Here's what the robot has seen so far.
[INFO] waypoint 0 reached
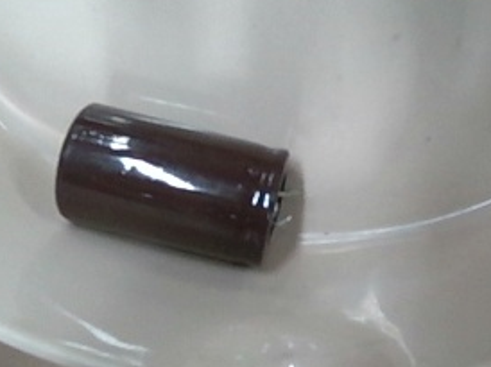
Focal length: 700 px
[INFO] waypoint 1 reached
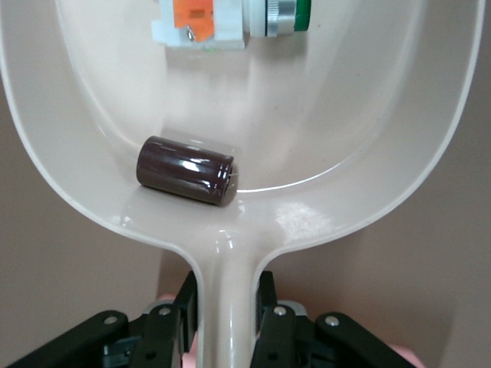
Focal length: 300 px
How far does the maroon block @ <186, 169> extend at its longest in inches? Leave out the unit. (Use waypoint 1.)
2.4
